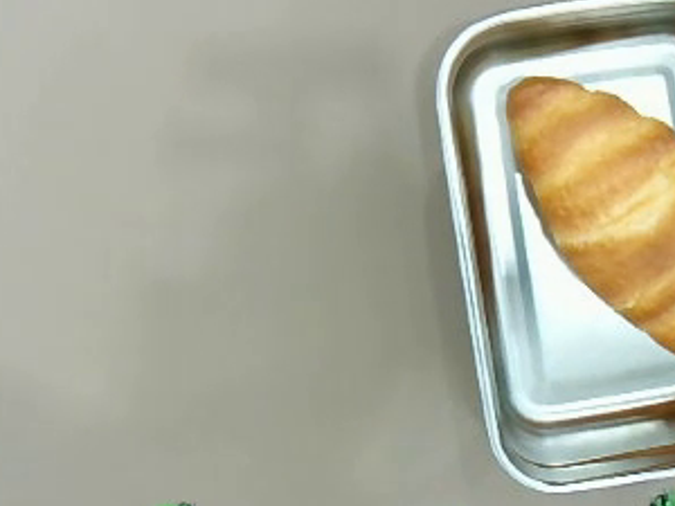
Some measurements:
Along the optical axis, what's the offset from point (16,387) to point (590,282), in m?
-0.079 m
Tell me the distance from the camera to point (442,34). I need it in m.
0.334 m
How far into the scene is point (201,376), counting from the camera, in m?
0.373 m
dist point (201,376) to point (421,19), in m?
0.188 m
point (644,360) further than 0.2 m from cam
yes
